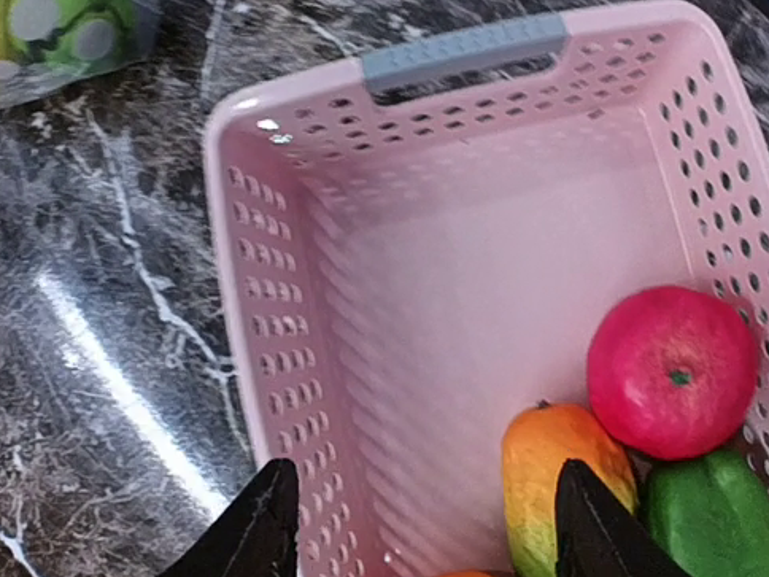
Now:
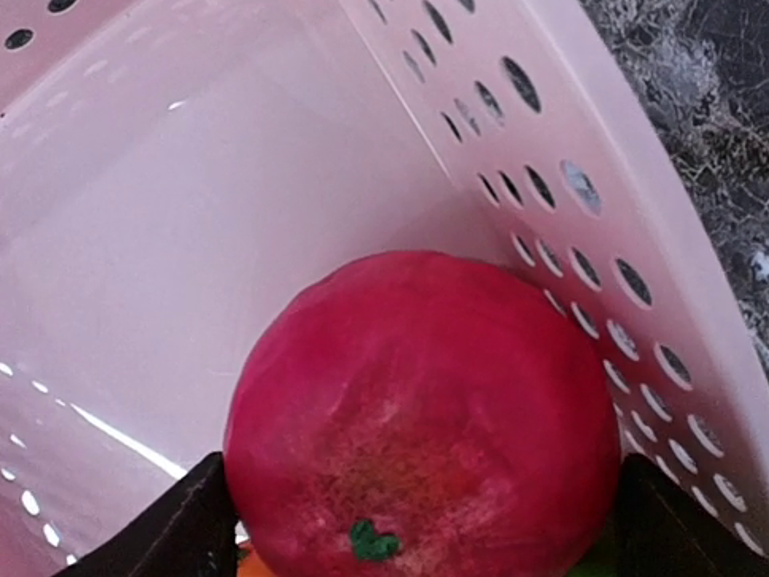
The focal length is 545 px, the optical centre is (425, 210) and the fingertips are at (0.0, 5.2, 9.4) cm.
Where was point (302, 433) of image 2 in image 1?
[655, 332]
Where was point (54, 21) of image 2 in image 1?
[532, 112]
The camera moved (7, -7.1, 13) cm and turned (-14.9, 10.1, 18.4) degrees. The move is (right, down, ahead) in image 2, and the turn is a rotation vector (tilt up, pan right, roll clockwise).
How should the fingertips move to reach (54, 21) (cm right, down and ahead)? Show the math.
Same point in image 1: (532, 112)
Lens distortion: too large to triangulate
Estimated depth: about 10.4 cm
Right of the camera: about -8.9 cm
Down from the camera: about -4.5 cm
Offset = (right, down, depth) - fingertips = (-8.9, -4.5, 10.4) - (0.0, 5.2, 9.4) = (-8.9, -9.7, 1.0) cm
Between the fingers? no
